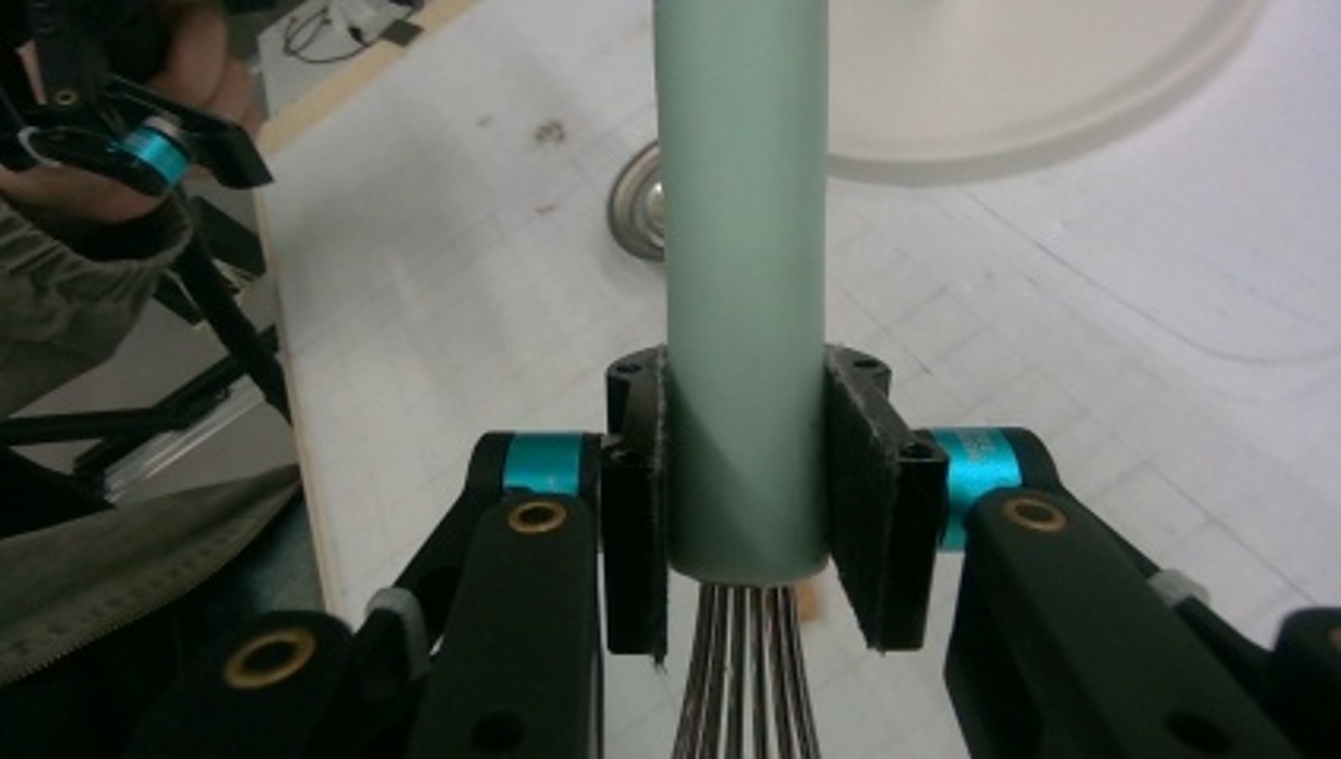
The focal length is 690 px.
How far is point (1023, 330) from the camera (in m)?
0.209
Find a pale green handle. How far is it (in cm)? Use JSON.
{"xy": [741, 49], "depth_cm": 8.5}
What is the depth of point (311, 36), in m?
1.874
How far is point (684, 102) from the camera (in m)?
0.089
